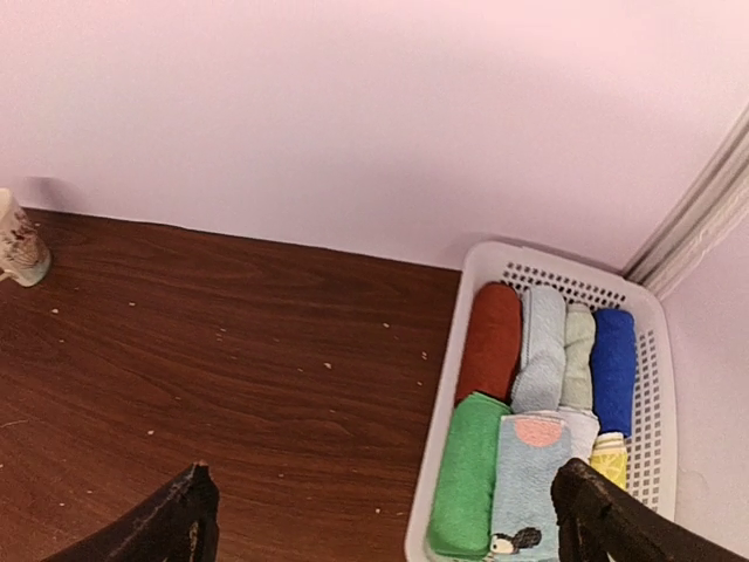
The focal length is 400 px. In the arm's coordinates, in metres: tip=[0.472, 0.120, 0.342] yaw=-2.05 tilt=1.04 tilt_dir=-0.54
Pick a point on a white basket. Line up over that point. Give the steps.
White basket: at (521, 268)
Spot straight below the gripper: (356, 518)
Gap right in the picture ≈ 0.181 m
Gap up in the picture ≈ 0.252 m
Picture right, in the arm's axes = (cos(yaw), sin(yaw)) = (cos(-2.05), sin(-2.05)) = (-0.461, -0.887)
Picture up, in the arm's axes = (-sin(yaw), cos(yaw)) = (0.887, -0.461)
Move = gap right × picture right + gap up × picture up = 0.181 × (-0.461, -0.887) + 0.252 × (0.887, -0.461) = (0.140, -0.277) m
Goal = tip + move = (0.472, 0.120) + (0.140, -0.277) = (0.612, -0.157) m
Length of the move = √(0.140² + (-0.277)²) = 0.310 m
Lined up before moving (within 0.02 m)? 0.310 ≥ 0.02, so no
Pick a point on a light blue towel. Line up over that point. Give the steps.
Light blue towel: at (536, 389)
Spot straight below the gripper: (356, 518)
Gap right in the picture ≈ 0.178 m
Gap up in the picture ≈ 0.114 m
Picture right, in the arm's axes = (cos(yaw), sin(yaw)) = (cos(-2.05), sin(-2.05)) = (-0.461, -0.887)
Picture up, in the arm's axes = (-sin(yaw), cos(yaw)) = (0.887, -0.461)
Move = gap right × picture right + gap up × picture up = 0.178 × (-0.461, -0.887) + 0.114 × (0.887, -0.461) = (0.019, -0.210) m
Goal = tip + move = (0.472, 0.120) + (0.019, -0.210) = (0.491, -0.090) m
Length of the move = √(0.019² + (-0.210)²) = 0.211 m
Lined up before moving (within 0.02 m)? 0.211 ≥ 0.02, so no
